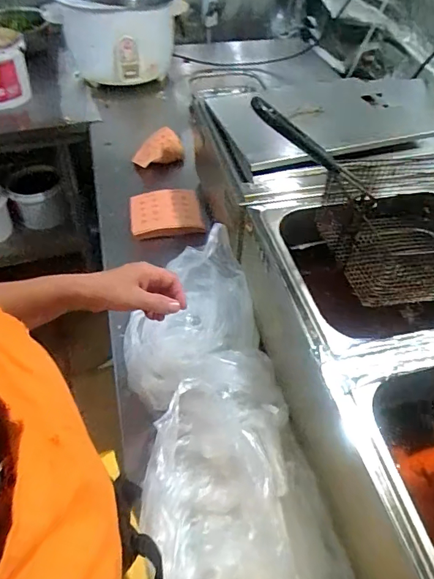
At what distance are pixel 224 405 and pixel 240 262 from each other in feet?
0.854

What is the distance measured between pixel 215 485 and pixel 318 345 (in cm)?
22.7

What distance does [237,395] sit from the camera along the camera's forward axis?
0.614m

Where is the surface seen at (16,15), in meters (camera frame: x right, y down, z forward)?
(-0.696, -0.952, 1.530)

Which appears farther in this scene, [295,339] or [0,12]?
[0,12]

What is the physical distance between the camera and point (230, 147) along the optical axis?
2.582ft

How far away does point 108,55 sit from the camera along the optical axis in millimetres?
1284

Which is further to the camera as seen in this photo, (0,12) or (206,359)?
(0,12)

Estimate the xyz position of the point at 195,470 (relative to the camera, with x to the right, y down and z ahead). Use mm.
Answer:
(-27, 229, 588)

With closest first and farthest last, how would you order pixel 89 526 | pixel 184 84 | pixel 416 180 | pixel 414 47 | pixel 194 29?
pixel 89 526 → pixel 416 180 → pixel 414 47 → pixel 184 84 → pixel 194 29

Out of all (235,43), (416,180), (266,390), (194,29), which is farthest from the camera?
(194,29)

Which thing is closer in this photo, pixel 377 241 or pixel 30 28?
pixel 377 241

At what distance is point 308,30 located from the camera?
1828 millimetres

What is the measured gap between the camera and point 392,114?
2.809 ft

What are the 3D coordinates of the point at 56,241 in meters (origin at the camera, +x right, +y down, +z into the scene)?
(-0.608, -0.182, 1.708)

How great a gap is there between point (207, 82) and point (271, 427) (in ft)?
3.838

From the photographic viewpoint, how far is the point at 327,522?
0.528 metres

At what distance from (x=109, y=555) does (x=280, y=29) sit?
2.153 m

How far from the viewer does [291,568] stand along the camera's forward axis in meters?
0.506

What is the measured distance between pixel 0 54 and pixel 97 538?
1.302m

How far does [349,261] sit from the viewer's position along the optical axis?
26.67 inches

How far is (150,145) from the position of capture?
104.6 centimetres

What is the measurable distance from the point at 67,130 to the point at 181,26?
0.898m
